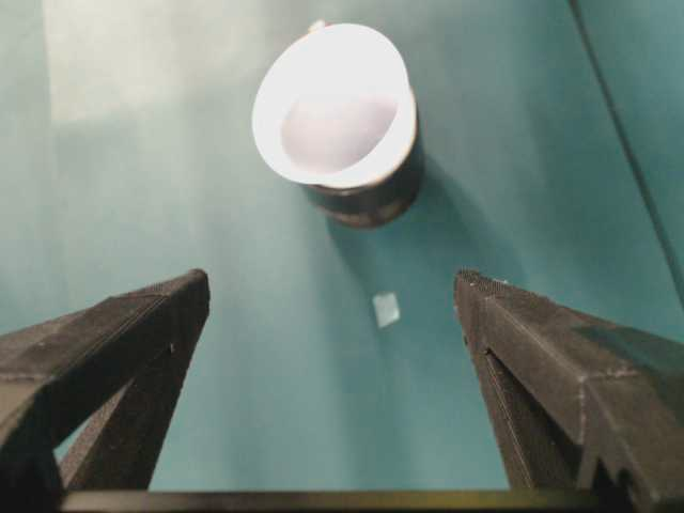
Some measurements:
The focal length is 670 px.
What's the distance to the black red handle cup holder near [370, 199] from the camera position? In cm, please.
34.2 cm

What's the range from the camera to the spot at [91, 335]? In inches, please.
3.1 in

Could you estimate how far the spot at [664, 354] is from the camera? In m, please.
0.073 m

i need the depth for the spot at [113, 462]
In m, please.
0.093 m

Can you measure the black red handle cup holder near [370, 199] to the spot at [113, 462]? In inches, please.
10.3 in

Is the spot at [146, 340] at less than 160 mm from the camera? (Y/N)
Y

